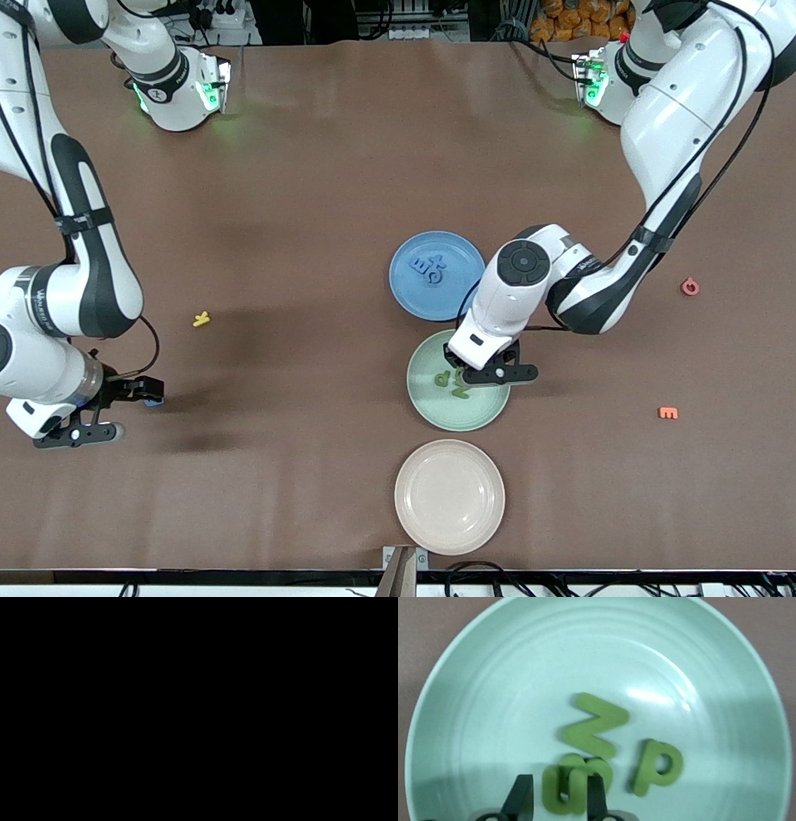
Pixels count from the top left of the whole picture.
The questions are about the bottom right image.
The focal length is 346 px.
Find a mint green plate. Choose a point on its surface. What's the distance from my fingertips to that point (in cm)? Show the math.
Where the fingertips would meet: pixel (559, 805), depth ≈ 16.4 cm
Mint green plate: pixel (472, 689), depth ≈ 18.3 cm
Forward = object depth - fingertip depth = 18.3 - 16.4 = 1.9 cm
Right of the fingertips ≈ -4.7 cm
Down from the fingertips ≈ -5.5 cm
Distance = sqrt(forward^2 + right^2 + down^2) = sqrt(1.9^2 + (-4.7)^2 + (-5.5)^2) = 7.5 cm
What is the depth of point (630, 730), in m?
0.197
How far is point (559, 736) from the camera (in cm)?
19.3
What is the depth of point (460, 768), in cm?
18.2
